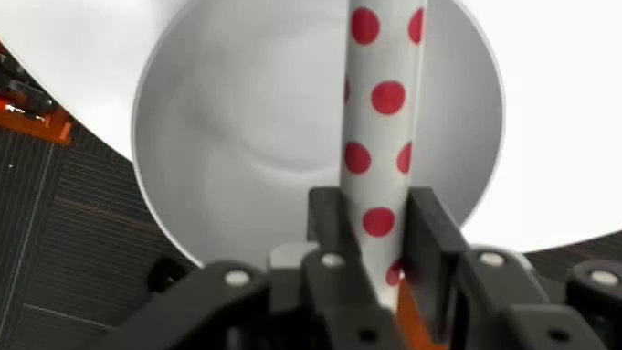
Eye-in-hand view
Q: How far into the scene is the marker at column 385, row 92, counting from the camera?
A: 6 inches
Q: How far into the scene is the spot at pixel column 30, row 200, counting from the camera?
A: 46 inches
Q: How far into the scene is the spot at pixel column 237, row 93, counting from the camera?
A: 14 inches
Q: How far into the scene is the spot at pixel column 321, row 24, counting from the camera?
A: 14 inches
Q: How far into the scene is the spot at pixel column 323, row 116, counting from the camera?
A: 15 inches
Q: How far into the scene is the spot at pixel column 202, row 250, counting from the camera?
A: 12 inches
